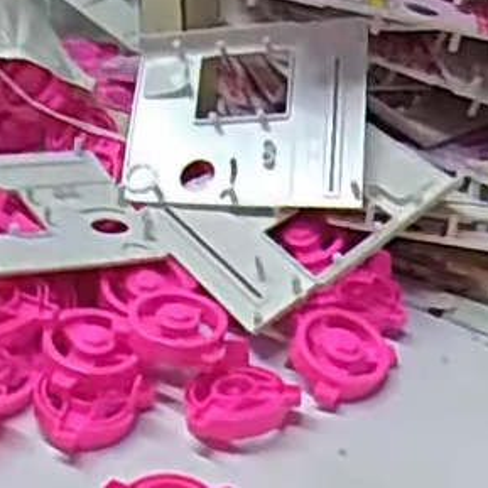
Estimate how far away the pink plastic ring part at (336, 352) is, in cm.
49.6
